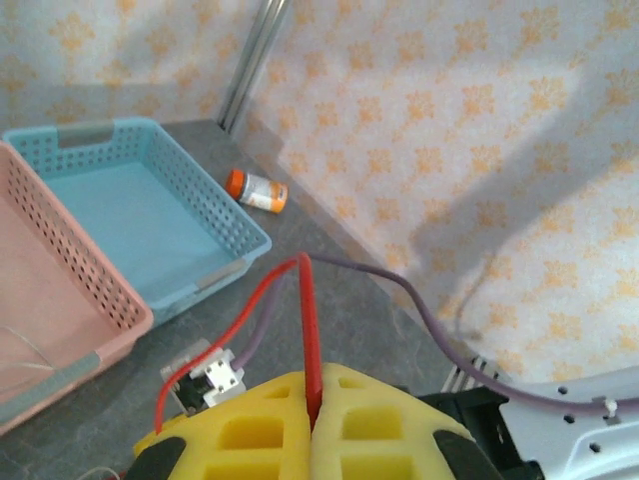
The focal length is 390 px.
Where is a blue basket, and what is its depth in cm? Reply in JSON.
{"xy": [167, 225], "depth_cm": 59.4}
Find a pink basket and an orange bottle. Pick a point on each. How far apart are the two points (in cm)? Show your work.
Pink basket: at (67, 302), depth ≈ 44.4 cm
Orange bottle: at (254, 190), depth ≈ 68.9 cm
Offset across the image ≈ 23.6 cm
Depth offset = 68.9 − 44.4 = 24.5 cm
Total distance = √(offset across the image² + depth offset²) = √(23.6² + 24.5²) = 34.0 cm
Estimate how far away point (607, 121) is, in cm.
53.6
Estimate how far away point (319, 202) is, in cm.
84.8
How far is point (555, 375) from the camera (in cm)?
68.5
